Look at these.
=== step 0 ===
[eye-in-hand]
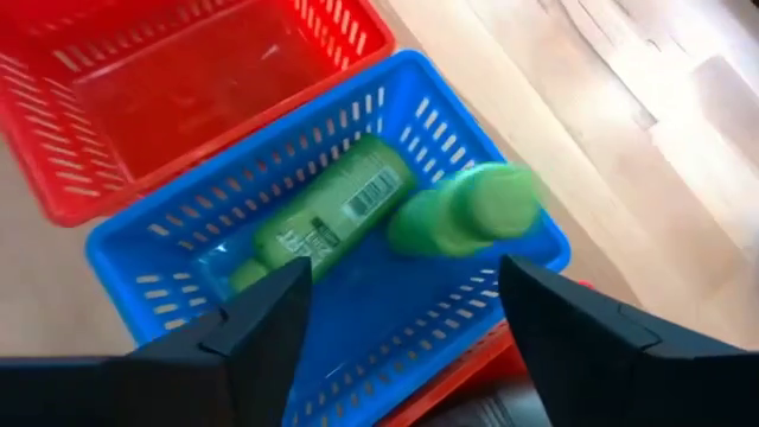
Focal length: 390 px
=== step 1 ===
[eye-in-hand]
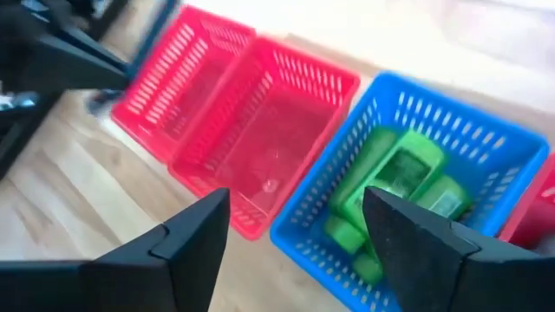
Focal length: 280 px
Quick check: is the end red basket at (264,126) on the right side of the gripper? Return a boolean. False
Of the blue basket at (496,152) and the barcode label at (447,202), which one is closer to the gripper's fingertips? The barcode label.
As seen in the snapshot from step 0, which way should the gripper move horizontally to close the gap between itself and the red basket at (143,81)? Left.
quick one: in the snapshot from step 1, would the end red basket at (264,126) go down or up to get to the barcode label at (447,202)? Down.
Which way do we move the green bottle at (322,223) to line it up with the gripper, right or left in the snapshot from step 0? Right.
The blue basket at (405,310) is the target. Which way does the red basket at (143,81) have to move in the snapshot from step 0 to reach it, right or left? Right.
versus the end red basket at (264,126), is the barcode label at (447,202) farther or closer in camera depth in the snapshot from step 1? Closer.
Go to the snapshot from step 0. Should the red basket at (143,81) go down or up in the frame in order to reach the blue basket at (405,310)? Down.
